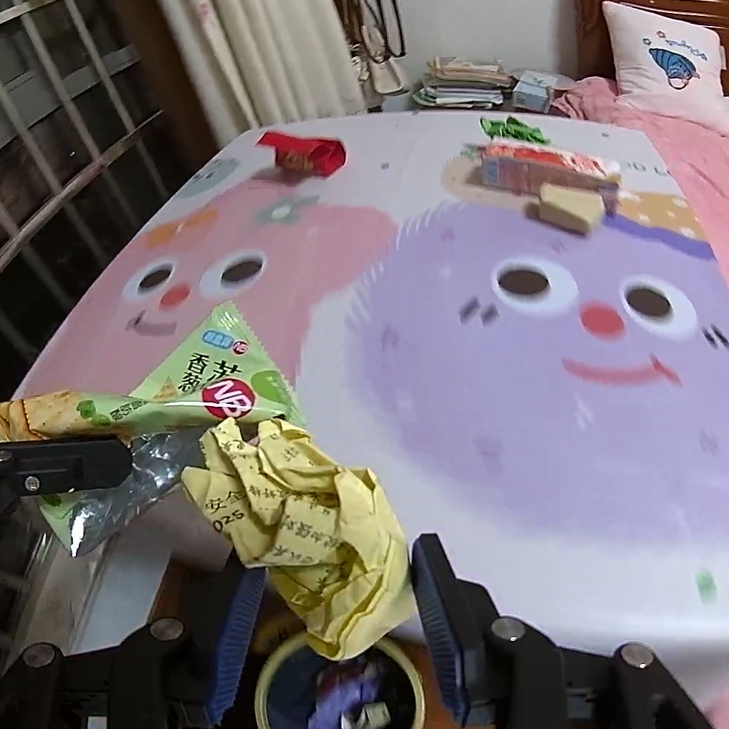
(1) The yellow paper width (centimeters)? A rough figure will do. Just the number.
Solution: 4
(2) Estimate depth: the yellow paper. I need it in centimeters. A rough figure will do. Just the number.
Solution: 10
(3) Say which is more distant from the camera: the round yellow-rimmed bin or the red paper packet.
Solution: round yellow-rimmed bin
